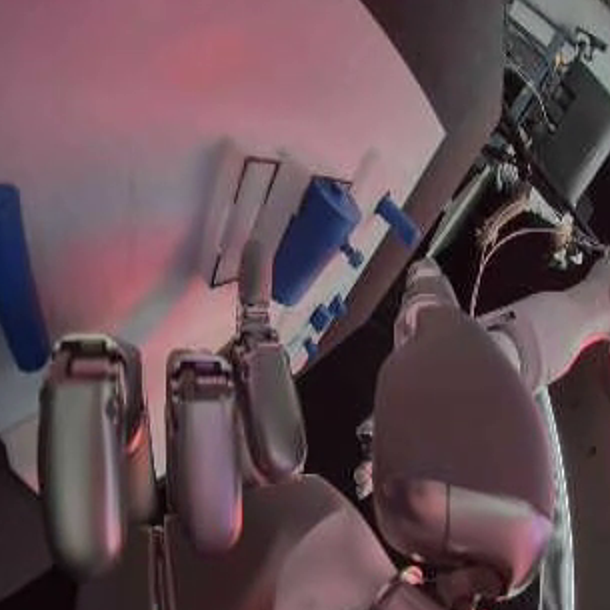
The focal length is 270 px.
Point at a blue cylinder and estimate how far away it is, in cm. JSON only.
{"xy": [327, 215], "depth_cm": 12.0}
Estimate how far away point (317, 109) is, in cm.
11.0
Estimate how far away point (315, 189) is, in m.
0.114
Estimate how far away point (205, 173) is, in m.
0.093
